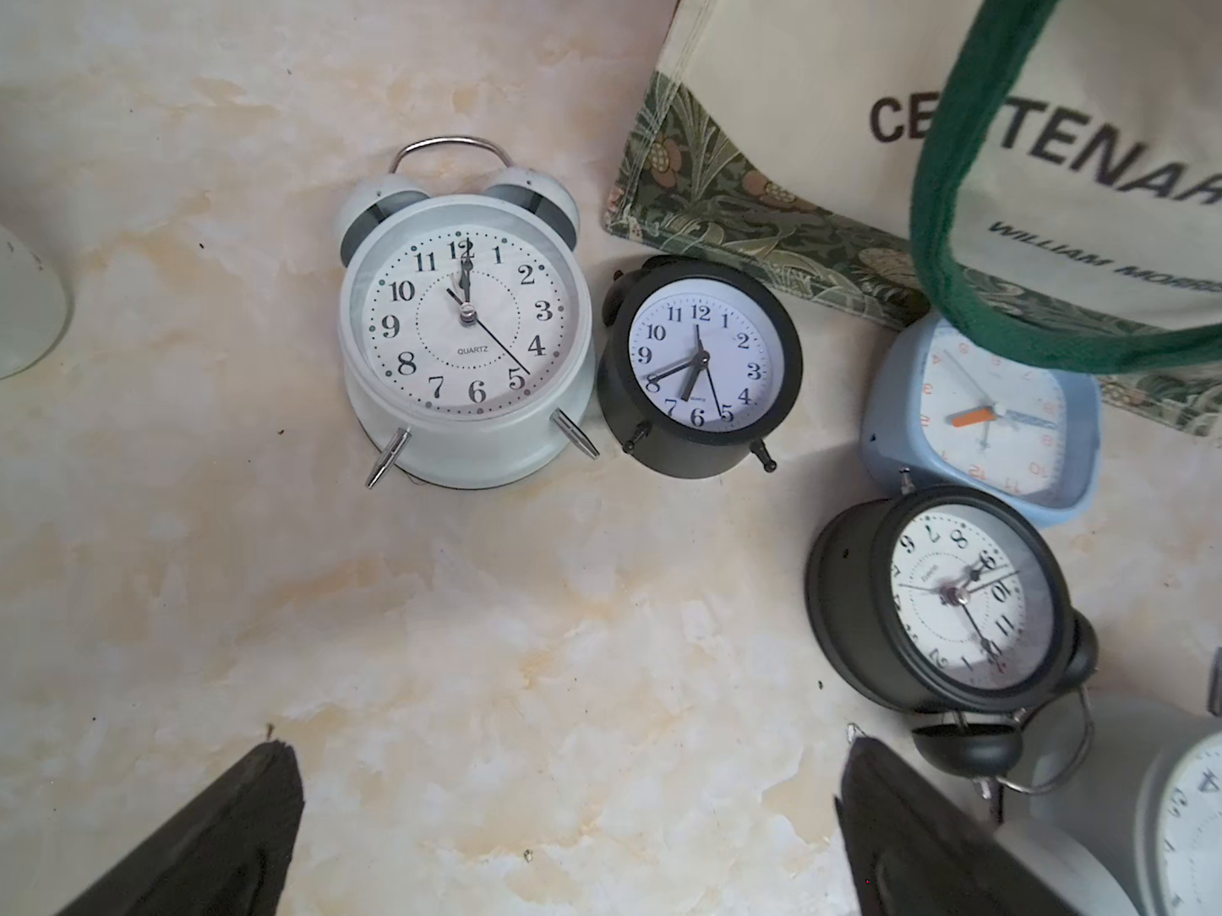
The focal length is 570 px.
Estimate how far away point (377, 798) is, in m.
0.22
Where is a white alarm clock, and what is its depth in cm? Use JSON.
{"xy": [466, 306], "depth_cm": 23.1}
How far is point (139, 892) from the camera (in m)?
0.07
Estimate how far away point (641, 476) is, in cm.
26.9
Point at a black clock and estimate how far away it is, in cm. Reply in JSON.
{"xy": [702, 352], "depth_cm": 25.5}
